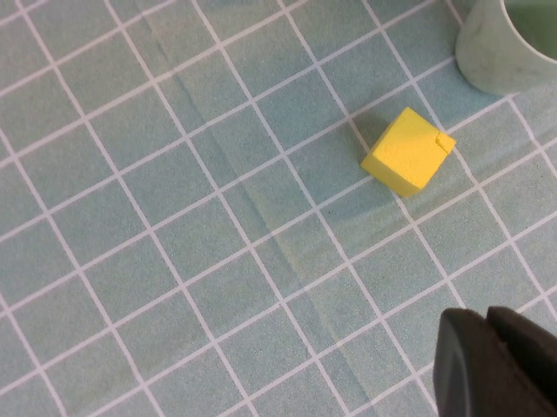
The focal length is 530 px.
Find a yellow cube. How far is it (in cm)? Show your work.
Location: (411, 149)
Opposite edges: (386, 184), (429, 124)
Size in the image = √((429 - 386)² + (184 - 124)²) = 74 px
True size ≈ 4.5 cm
Depth = focal length · true size / size in the image = 530 · 4.5 / 74 = 32.2 cm
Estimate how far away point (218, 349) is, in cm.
32.8
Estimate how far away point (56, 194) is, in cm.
33.4
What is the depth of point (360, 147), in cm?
34.3
